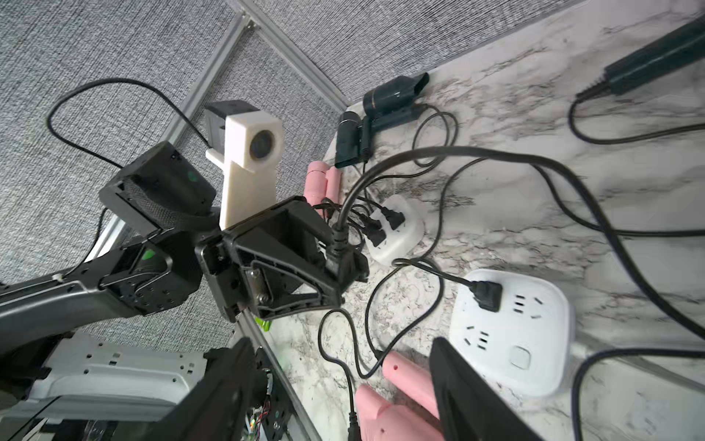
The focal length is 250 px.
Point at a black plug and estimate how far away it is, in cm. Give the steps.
Pixel: (485, 290)
Endpoints: (482, 309), (486, 281)
Apparent size = sqrt((486 - 482)^2 + (309 - 281)^2) = 28 px
Physical size: about 2.8 cm
Distance from the camera = focal length * physical size / apparent size = 250 * 2.8 / 28 = 25.0 cm
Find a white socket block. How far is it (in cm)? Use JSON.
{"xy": [512, 343], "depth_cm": 23.1}
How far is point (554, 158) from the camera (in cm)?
30.2
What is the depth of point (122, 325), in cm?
63.0
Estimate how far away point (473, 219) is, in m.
0.345
